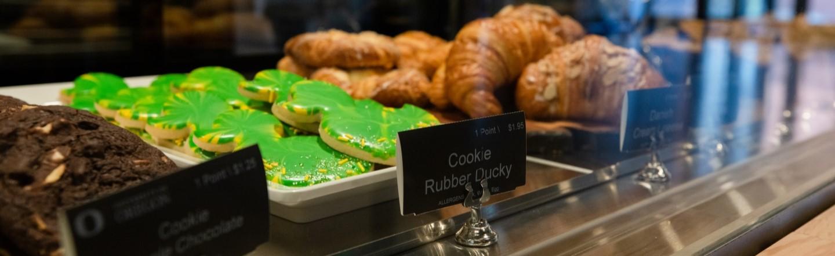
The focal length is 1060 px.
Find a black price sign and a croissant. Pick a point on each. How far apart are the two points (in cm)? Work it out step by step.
Black price sign: pixel (459, 161), depth ≈ 64.7 cm
Croissant: pixel (583, 81), depth ≈ 91.2 cm
Offset across the image ≈ 13.1 cm
Depth offset = 91.2 − 64.7 = 26.5 cm
Distance = √(offset across the image² + depth offset²) = √(13.1² + 26.5²) = 29.6 cm
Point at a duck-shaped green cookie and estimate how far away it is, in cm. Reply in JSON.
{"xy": [371, 129], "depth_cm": 71.7}
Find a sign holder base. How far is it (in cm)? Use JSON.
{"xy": [475, 221], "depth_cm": 68.0}
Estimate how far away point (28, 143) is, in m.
0.55
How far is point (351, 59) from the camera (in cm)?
104.1
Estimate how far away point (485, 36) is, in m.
0.91
